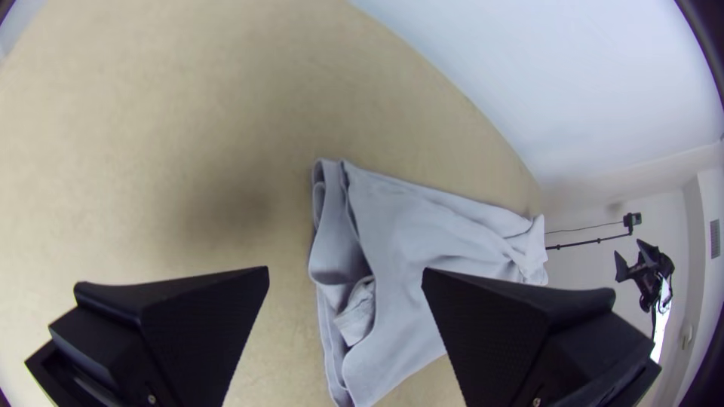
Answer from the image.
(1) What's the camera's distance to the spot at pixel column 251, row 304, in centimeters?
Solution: 8.9 cm.
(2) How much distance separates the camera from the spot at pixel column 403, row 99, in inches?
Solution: 10.5 in.
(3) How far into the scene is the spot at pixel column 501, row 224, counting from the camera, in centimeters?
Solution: 36.7 cm.
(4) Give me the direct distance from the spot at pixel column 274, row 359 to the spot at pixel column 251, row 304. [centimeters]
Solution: 8.0 cm.
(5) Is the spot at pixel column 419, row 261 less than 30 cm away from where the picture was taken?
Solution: Yes.
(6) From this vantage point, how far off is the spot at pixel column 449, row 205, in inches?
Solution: 10.7 in.
